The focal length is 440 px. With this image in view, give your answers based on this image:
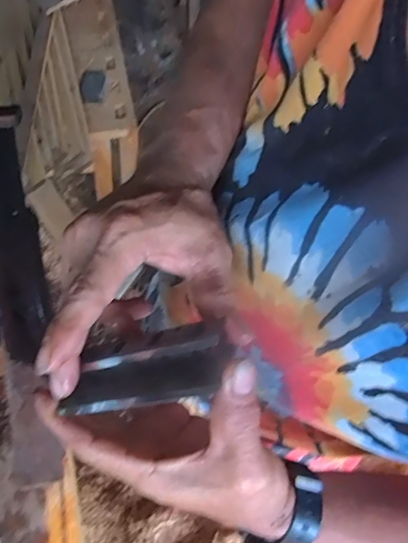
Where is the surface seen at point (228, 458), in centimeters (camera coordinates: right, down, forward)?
(1.3, 10.2, 22.3)

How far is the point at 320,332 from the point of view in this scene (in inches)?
10.21

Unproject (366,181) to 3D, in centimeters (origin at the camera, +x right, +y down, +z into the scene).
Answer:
(7.1, -3.5, 22.6)

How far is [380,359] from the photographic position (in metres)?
0.224

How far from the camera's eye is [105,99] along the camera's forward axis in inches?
51.76

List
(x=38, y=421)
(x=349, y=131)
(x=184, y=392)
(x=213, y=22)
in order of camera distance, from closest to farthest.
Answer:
(x=184, y=392) < (x=349, y=131) < (x=213, y=22) < (x=38, y=421)

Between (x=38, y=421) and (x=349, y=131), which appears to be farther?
(x=38, y=421)

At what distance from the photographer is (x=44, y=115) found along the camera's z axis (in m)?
1.164

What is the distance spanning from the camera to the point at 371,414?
24.5 cm

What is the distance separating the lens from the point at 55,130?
115.3 cm

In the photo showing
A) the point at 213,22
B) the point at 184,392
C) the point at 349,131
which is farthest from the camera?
the point at 213,22

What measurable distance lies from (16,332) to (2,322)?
0.021 m

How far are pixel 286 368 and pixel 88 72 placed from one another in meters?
1.251

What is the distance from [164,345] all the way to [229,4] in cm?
27.3

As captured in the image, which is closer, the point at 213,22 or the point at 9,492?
the point at 213,22

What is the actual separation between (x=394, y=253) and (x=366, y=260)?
0.054 ft

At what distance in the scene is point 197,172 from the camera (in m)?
0.318

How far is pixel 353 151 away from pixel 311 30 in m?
0.080

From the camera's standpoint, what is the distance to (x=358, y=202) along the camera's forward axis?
0.230 metres

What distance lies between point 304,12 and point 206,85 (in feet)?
0.308

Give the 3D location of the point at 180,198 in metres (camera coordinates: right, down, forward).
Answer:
(-0.017, -0.039, 0.286)

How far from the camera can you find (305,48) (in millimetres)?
290
